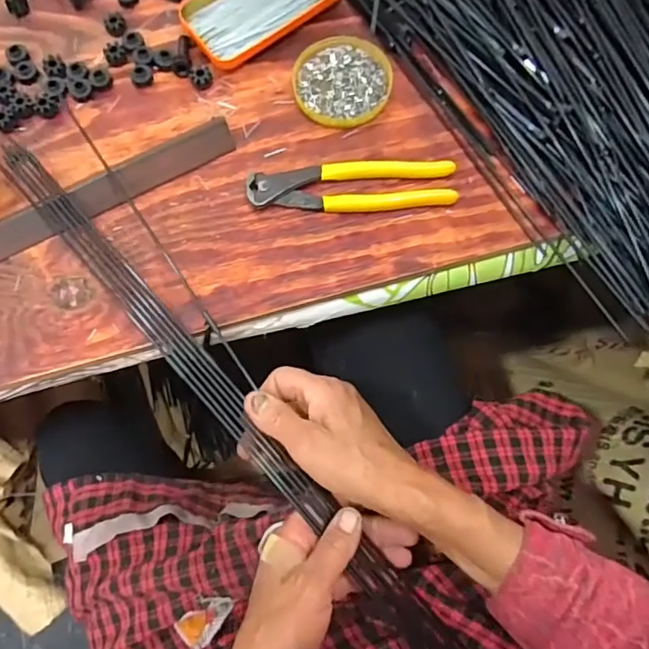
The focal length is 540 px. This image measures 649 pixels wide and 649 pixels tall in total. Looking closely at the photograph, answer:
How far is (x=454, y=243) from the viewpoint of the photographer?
436mm

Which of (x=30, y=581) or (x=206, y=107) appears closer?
(x=206, y=107)

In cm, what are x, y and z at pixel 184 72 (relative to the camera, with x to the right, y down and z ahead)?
(-12.3, -22.1, 46.2)

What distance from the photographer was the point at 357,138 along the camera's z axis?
18.19 inches

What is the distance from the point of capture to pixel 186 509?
1.664 ft

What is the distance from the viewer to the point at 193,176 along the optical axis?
44.5 centimetres

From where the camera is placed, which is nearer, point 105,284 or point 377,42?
point 105,284

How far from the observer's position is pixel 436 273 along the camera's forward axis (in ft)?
1.465

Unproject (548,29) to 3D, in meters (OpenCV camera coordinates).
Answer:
(0.179, -0.239, 0.449)

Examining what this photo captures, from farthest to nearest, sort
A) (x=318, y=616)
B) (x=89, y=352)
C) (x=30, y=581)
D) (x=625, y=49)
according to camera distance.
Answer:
1. (x=30, y=581)
2. (x=625, y=49)
3. (x=89, y=352)
4. (x=318, y=616)

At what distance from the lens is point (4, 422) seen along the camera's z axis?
760 mm

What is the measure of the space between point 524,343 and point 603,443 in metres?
0.554

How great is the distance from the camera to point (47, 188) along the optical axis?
415mm

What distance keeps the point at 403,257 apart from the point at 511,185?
11.1cm

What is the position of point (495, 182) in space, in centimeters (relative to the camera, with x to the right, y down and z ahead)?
(14.0, -11.8, 45.6)

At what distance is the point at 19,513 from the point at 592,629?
0.819m

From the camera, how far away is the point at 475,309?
1.308m

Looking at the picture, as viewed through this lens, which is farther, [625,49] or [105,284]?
[625,49]

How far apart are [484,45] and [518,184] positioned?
12.0 cm

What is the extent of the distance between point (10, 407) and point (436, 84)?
0.713 metres

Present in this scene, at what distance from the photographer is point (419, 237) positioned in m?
0.436

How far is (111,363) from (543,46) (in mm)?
432

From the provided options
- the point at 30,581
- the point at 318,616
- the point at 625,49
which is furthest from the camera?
the point at 30,581
